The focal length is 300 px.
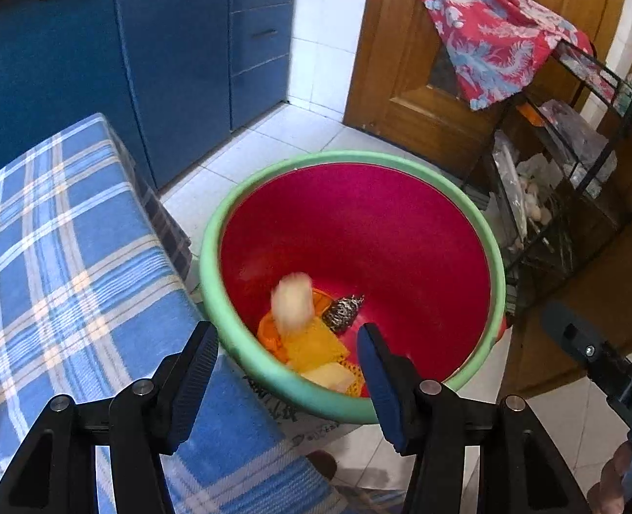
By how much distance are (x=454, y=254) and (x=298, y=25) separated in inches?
46.48

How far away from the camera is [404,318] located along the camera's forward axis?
38.8 centimetres

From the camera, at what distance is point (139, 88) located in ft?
1.881

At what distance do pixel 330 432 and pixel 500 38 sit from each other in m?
0.884

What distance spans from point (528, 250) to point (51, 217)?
2.570 ft

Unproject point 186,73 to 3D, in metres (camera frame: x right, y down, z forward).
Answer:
(-0.360, -0.527, 0.686)

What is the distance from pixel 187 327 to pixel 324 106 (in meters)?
1.310

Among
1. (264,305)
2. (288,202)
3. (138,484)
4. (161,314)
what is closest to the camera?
(138,484)

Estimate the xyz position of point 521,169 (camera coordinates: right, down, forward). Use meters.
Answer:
(0.657, -0.266, 0.762)

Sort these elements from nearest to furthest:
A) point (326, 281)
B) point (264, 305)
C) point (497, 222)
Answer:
1. point (264, 305)
2. point (326, 281)
3. point (497, 222)

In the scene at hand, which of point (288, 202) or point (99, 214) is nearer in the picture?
point (99, 214)

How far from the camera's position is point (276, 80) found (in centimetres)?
111.2

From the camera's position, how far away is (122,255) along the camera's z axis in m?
0.168

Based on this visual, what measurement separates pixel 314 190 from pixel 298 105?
117.6 cm

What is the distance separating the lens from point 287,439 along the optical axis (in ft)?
0.424

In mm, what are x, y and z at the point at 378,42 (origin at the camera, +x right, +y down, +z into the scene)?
(247, -776, 880)

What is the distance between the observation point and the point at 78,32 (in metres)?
0.326

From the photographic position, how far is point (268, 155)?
1.068m

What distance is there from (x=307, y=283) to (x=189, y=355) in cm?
30.9

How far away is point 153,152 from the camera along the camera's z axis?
2.458 ft

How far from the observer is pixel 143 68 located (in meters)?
0.543

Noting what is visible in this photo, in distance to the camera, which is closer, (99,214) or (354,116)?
(99,214)

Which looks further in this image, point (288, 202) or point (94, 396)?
point (288, 202)
